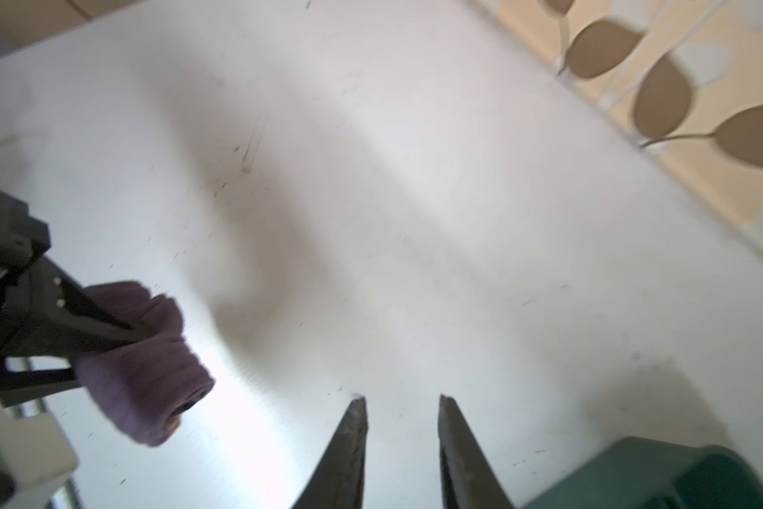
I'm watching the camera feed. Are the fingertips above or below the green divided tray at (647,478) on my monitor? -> Above
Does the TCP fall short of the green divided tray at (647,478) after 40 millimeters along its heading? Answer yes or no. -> Yes
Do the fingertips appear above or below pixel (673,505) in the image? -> Above
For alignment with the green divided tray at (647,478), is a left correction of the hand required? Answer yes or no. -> No
